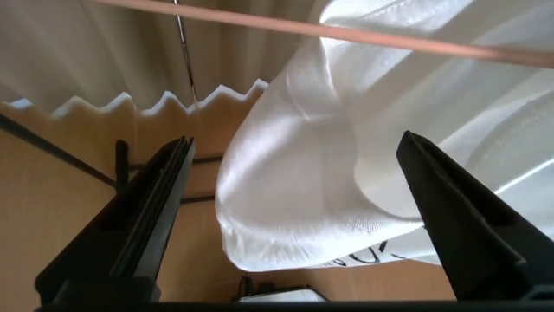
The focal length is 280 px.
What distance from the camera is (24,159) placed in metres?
1.085

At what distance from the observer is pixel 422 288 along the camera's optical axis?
121.3 cm

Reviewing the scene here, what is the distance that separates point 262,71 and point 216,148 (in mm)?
381

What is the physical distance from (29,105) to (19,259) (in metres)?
0.611

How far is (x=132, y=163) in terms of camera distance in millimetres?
1150

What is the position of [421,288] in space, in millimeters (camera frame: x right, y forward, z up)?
(639, 1212, -567)

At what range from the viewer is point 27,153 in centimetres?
109.1

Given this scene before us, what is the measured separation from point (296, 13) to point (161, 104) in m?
0.735

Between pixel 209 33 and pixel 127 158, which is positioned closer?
pixel 209 33

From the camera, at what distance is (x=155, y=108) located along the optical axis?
1243mm

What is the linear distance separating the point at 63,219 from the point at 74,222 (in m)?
0.041

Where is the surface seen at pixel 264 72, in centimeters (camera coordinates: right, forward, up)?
(-4.3, 115.3, 34.9)

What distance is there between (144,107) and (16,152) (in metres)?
0.506

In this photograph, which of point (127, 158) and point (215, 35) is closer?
point (215, 35)

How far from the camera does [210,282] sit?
1067mm

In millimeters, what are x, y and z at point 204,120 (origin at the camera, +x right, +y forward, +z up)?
(-315, 1263, 169)

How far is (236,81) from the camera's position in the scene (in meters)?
1.173

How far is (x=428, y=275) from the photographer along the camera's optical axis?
1238 mm

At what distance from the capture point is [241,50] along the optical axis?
0.976m

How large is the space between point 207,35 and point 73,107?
28.86 inches

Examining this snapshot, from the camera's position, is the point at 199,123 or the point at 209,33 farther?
the point at 199,123
